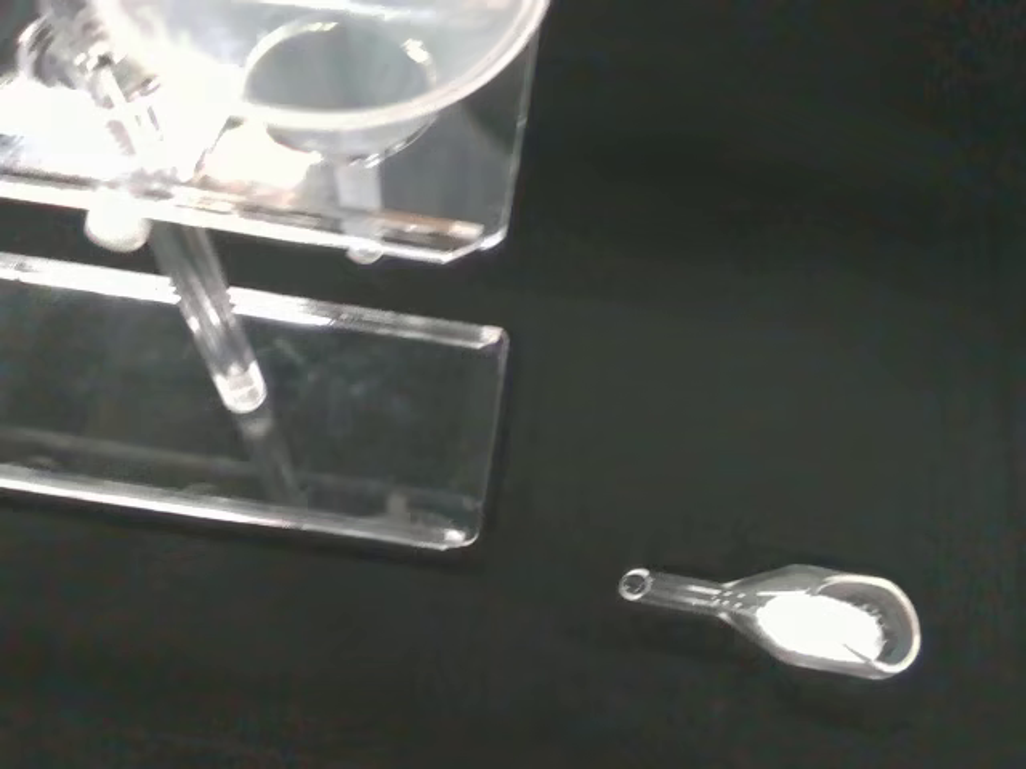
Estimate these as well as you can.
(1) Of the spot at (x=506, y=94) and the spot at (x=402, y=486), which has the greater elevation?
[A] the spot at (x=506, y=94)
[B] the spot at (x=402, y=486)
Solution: [A] the spot at (x=506, y=94)
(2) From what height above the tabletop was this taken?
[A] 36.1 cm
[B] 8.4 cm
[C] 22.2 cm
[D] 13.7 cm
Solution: [A] 36.1 cm
